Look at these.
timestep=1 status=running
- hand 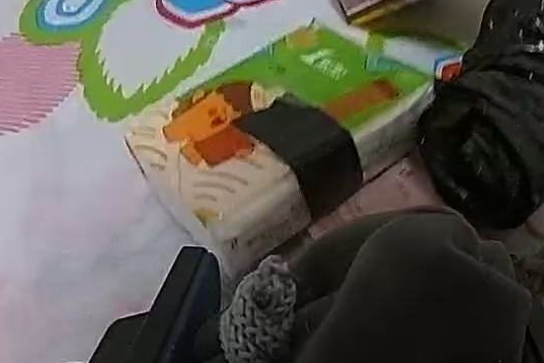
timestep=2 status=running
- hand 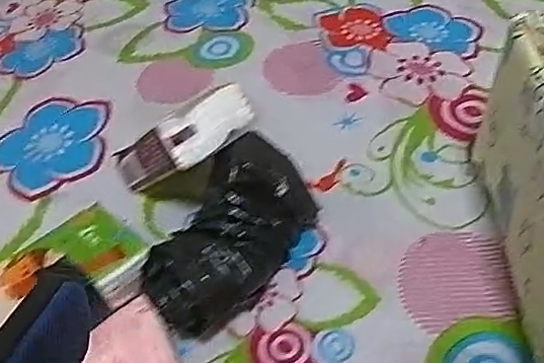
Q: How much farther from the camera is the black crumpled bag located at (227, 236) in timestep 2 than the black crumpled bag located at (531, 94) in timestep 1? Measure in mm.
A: 97 millimetres.
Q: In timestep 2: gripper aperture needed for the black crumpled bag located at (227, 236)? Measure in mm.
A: About 44 millimetres.
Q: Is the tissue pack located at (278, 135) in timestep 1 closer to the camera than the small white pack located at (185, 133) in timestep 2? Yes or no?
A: Yes.
